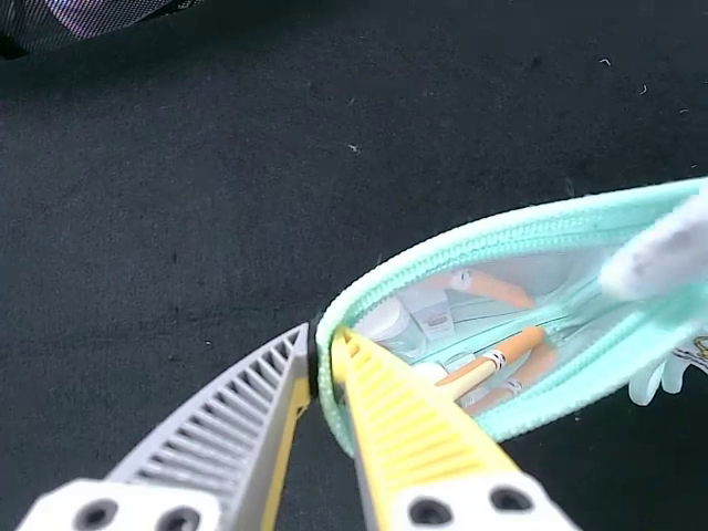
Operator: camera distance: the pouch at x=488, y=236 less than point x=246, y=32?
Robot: Yes.
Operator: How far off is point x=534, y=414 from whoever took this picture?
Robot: Depth: 13.8 cm.
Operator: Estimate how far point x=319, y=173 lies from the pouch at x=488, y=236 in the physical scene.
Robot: The distance is about 20.2 cm.
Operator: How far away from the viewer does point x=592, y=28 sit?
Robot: It's roughly 31.8 cm from the lens.
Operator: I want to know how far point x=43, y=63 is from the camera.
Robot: I'd estimate 36.9 cm.
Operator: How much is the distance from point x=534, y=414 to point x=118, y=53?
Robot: Straight line: 36.2 cm.
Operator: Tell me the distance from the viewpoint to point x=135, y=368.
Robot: I'd say 31.5 cm.
